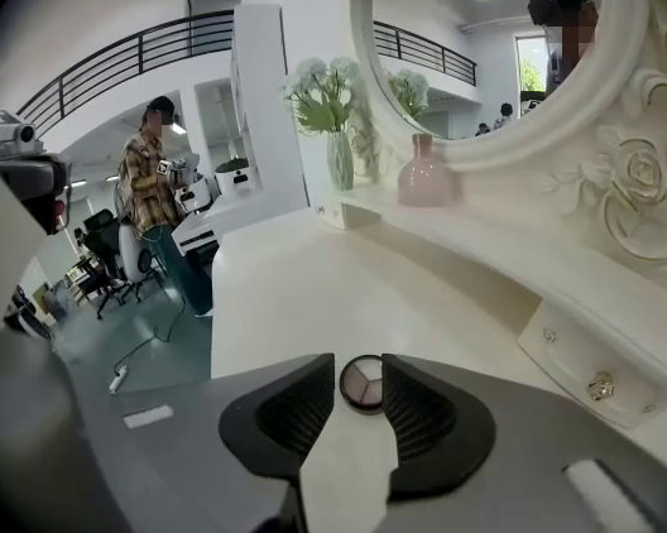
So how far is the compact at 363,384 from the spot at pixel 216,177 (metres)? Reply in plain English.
The distance separating the compact at 363,384 and the spot at pixel 216,177 is roughly 2.655 metres.

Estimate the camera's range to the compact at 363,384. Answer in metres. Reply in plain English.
The compact at 363,384 sits 0.160 metres from the camera.

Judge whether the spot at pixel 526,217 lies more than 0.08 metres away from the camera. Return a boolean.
true

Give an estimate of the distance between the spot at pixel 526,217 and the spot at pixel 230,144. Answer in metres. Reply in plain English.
Between the spot at pixel 526,217 and the spot at pixel 230,144, the distance is 3.817 metres.

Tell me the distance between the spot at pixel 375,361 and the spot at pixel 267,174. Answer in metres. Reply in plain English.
Taking depth into account, the spot at pixel 375,361 and the spot at pixel 267,174 are 1.124 metres apart.

